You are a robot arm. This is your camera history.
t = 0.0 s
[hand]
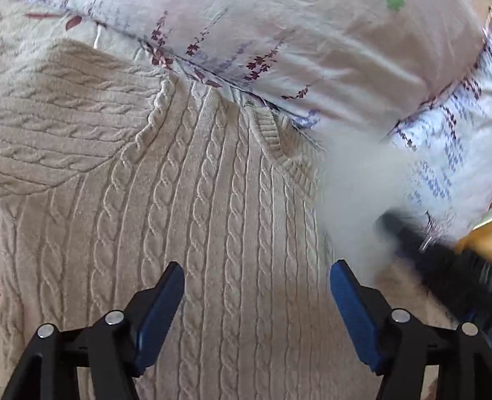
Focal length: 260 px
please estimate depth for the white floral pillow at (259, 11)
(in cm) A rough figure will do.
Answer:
Around 17 centimetres
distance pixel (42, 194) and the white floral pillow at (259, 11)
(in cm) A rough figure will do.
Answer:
Around 20 centimetres
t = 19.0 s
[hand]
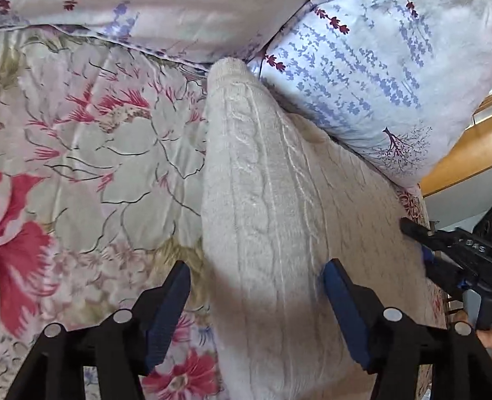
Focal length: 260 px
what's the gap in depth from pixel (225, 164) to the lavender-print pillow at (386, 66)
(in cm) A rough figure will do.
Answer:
Around 6 centimetres
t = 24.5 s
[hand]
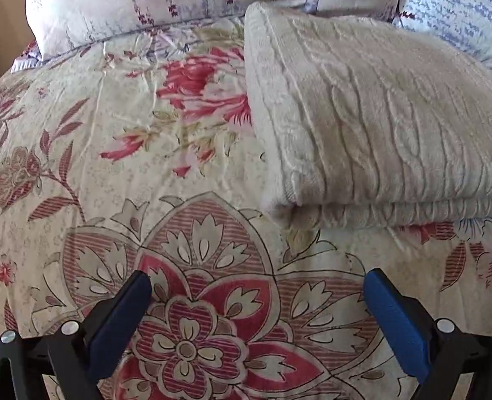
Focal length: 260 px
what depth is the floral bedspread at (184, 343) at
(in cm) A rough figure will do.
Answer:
Around 10 centimetres
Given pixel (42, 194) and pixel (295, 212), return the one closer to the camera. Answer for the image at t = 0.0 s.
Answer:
Pixel (42, 194)
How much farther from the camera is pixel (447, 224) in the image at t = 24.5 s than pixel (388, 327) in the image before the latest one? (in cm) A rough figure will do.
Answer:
6 centimetres
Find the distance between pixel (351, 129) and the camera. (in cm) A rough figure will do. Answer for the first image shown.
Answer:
Around 30 centimetres
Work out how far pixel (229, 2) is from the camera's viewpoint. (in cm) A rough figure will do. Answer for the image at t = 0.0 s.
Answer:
Around 17 centimetres
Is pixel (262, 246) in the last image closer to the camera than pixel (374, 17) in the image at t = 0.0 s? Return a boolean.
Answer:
True
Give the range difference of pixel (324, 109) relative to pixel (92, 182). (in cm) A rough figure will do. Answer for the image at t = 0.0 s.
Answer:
Around 14 centimetres
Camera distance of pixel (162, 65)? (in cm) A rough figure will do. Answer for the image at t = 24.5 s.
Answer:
Around 21 centimetres
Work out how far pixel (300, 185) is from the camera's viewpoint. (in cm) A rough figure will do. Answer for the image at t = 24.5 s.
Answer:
Around 9 centimetres
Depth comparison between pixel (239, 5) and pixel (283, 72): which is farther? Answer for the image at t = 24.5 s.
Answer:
Pixel (239, 5)
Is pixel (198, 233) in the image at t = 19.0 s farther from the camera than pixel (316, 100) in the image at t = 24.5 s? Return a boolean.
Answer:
True
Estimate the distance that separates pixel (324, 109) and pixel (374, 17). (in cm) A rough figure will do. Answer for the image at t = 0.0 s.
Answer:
Around 12 centimetres
